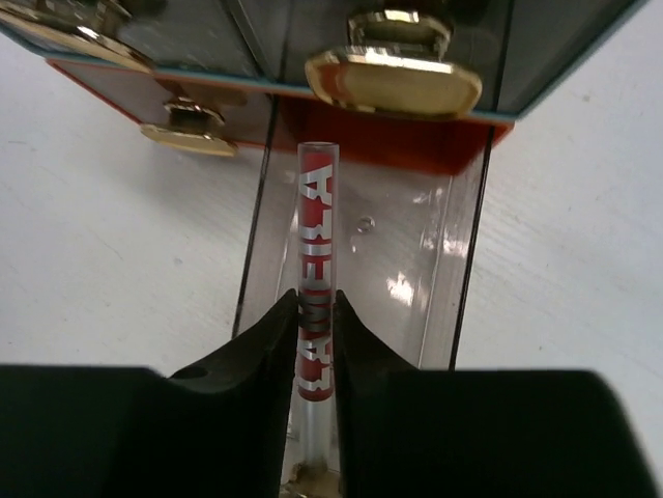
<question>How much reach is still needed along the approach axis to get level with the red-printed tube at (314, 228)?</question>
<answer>Looks like 9 mm.</answer>
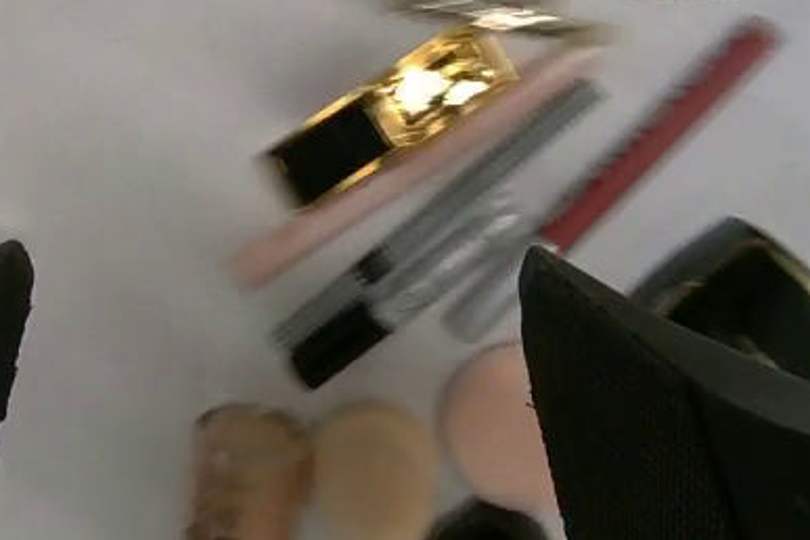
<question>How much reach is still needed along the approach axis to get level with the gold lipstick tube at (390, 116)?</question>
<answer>Looks like 83 mm.</answer>
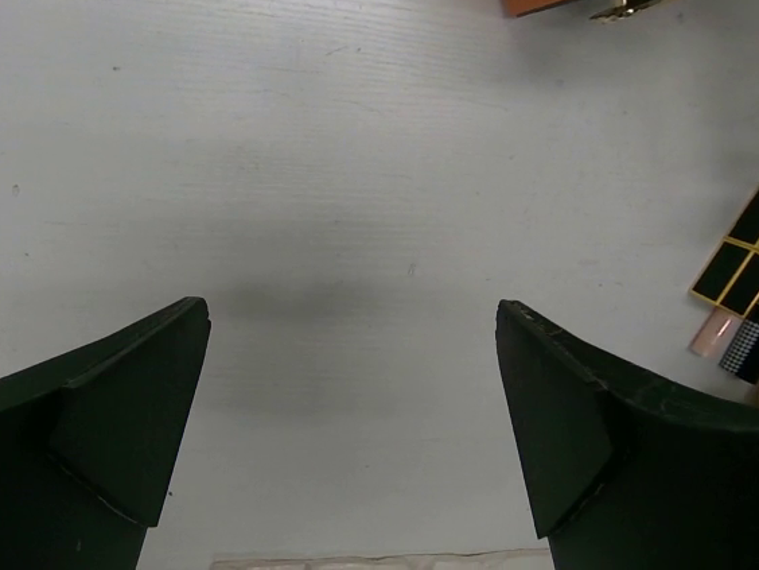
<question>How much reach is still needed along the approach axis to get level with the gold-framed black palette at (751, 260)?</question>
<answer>Looks like 100 mm.</answer>
